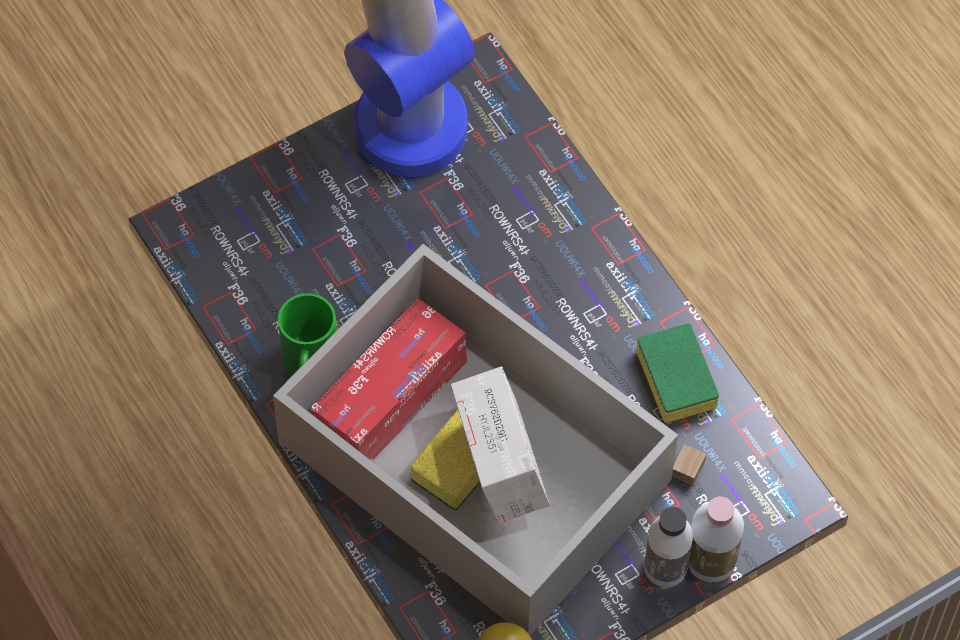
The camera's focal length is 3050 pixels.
In this image, the depth of the mug at <304, 329> is roughly 3.61 m.
The sponge at <677, 372> appears at a camera distance of 3.57 m.
In camera coordinates, the point at <477, 311> has a depth of 3.55 m.
The extra depth of the point at <12, 343> over the bottle at <668, 548> is 1.15 m.
Measured point to point, the point at <477, 311> and the mug at <304, 329> are 0.21 m apart.
A straight line from the point at <674, 290> to the bottle at <668, 548> would be 0.40 m long.
The distance between the lens and the point at <590, 244> is 3.69 m.
